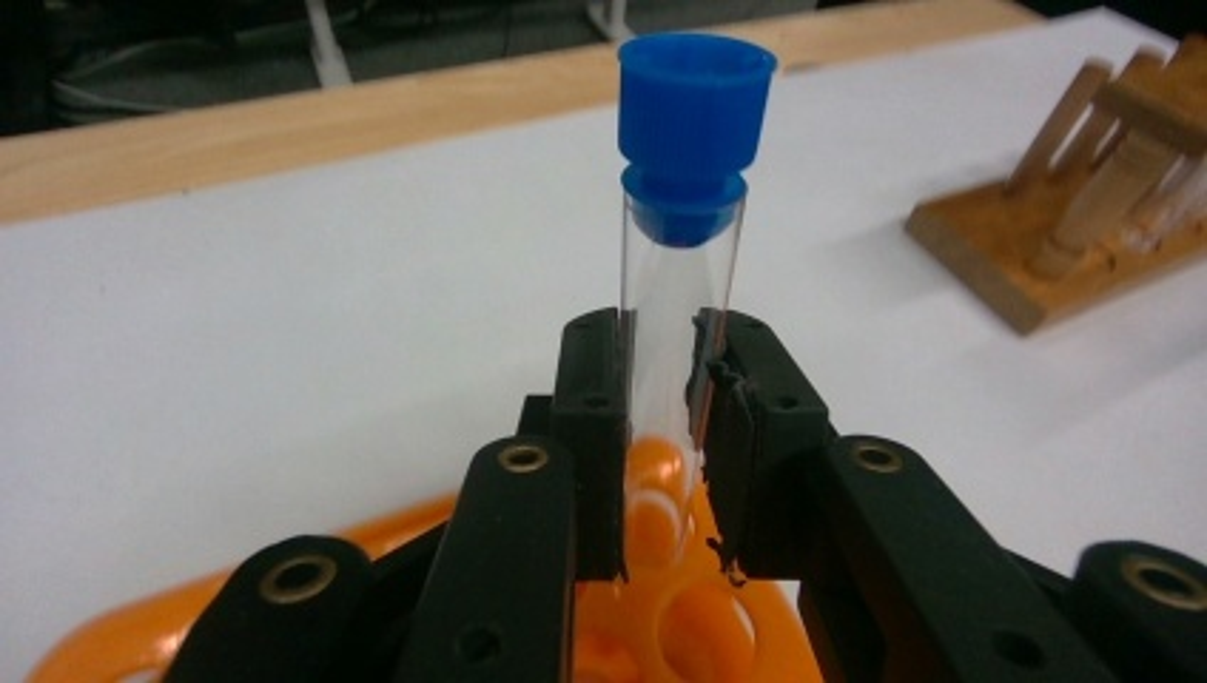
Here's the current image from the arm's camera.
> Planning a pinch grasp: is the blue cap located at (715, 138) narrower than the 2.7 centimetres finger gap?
yes
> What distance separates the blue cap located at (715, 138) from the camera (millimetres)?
Somewhere near 57 millimetres.
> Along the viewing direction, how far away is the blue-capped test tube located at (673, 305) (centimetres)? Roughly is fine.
Estimated at 7 centimetres.
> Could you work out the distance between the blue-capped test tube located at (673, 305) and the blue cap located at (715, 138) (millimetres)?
Roughly 20 millimetres in a straight line.
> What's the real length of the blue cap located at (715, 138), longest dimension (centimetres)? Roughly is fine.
I'd put the blue cap located at (715, 138) at 2 centimetres.
